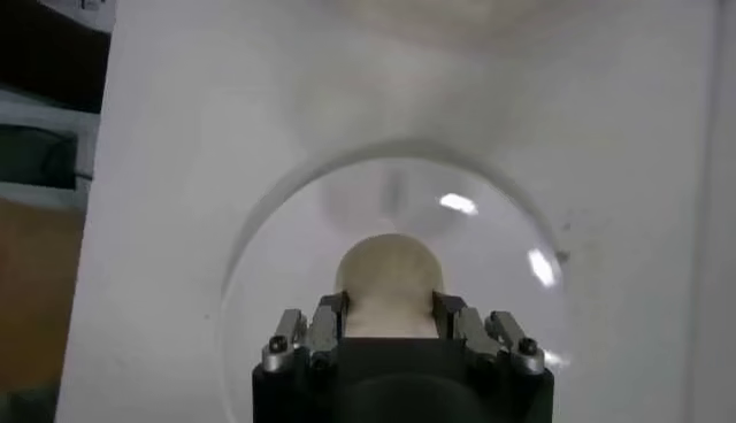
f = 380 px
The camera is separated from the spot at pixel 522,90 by 0.400 m.
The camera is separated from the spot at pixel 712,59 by 0.412 m.
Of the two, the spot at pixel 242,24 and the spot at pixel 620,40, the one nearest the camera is the spot at pixel 242,24.
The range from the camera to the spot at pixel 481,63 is 0.394 m.
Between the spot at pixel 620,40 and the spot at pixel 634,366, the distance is 0.364 m.
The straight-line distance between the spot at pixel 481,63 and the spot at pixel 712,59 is 0.261 m.
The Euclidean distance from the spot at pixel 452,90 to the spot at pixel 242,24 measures 0.218 m.
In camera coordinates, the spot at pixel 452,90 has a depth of 0.389 m.
